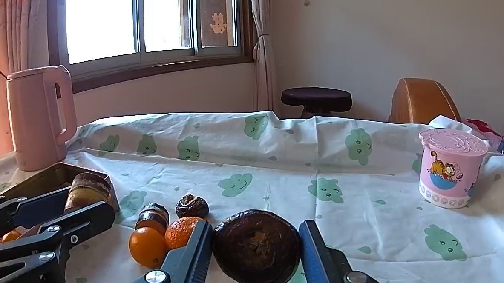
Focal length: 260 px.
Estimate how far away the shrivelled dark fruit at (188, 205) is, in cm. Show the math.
Actual size ≈ 3.9 cm
Edge pixels: (175, 205), (209, 207)
Apparent size = √((209 - 175)² + (207 - 205)²) = 34 px
Distance = focal length · actual size / apparent size = 260 · 3.9 / 34 = 29.8 cm
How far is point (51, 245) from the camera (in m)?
0.095
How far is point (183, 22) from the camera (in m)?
1.733
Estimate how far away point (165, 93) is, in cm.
160.7
